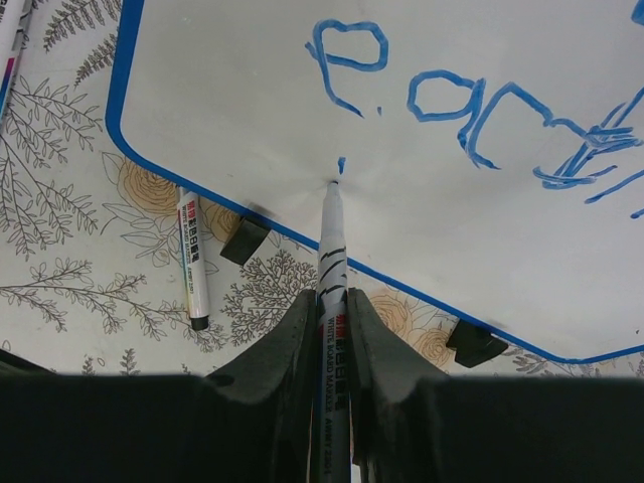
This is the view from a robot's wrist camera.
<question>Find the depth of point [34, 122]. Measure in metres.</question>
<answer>about 0.202 metres</answer>
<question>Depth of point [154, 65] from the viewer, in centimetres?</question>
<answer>about 15.2 centimetres</answer>
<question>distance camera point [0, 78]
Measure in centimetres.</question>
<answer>about 18.8 centimetres</answer>
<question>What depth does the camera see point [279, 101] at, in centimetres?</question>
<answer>about 15.5 centimetres</answer>
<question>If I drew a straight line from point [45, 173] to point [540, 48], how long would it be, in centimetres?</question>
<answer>about 21.1 centimetres</answer>
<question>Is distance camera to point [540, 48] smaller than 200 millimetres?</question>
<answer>yes</answer>
